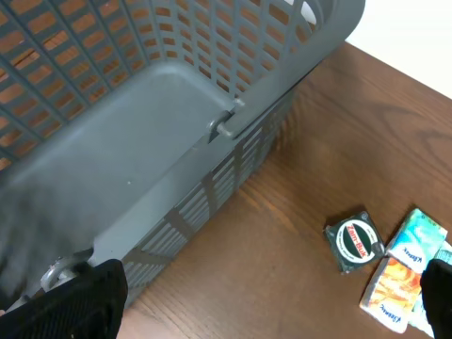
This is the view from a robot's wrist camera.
Q1. How much distance separates the camera from the grey basket located at (x=185, y=104)?
A) 45.3 centimetres
B) 76.6 centimetres
C) 129.5 centimetres
A1. A

Q2. The gripper must shift which way to line up with the grey basket located at (x=185, y=104), left or right?
A) right
B) left
A2. B

